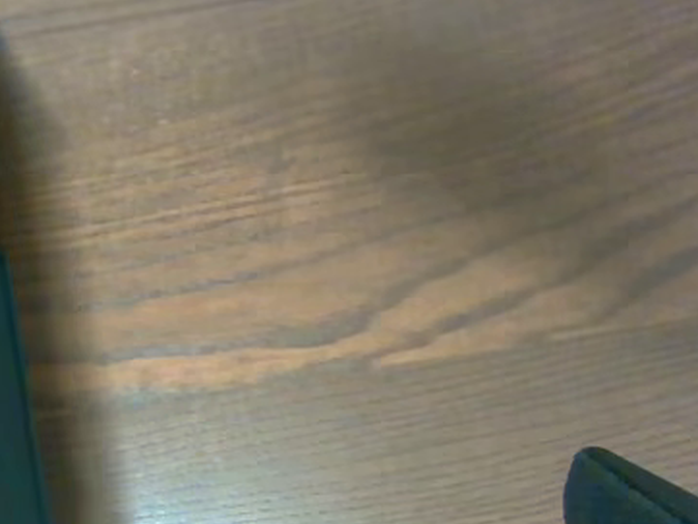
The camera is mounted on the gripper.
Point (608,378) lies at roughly 11in from the camera.
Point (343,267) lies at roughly 11in from the camera.
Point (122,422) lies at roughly 11in from the camera.
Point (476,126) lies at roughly 12in from the camera.
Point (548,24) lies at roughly 13in from the camera.
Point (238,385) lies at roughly 11in from the camera.
